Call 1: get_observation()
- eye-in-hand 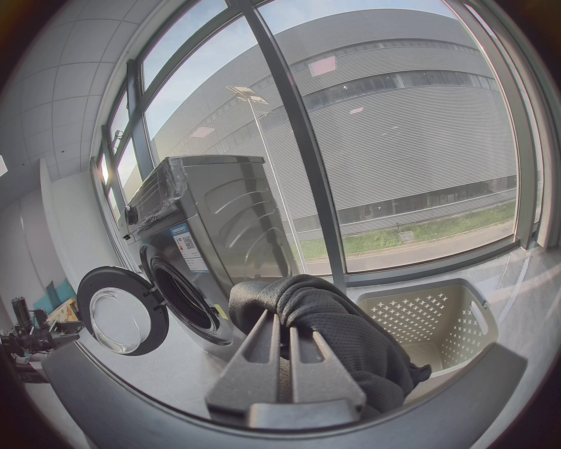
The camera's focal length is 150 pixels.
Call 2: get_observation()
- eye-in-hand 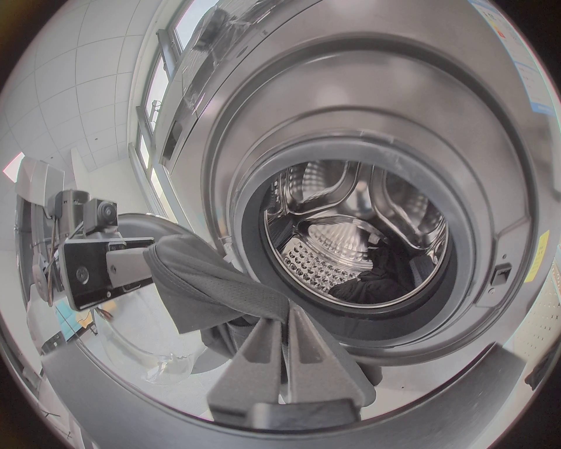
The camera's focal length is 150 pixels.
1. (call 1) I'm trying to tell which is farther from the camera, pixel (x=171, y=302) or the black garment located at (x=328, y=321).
pixel (x=171, y=302)
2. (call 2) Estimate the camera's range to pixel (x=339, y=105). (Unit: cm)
8.8 cm
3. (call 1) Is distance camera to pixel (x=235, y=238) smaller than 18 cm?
no
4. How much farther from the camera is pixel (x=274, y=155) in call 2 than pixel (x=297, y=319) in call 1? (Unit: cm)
6.4 cm
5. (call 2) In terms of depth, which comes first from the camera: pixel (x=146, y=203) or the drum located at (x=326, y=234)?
the drum located at (x=326, y=234)
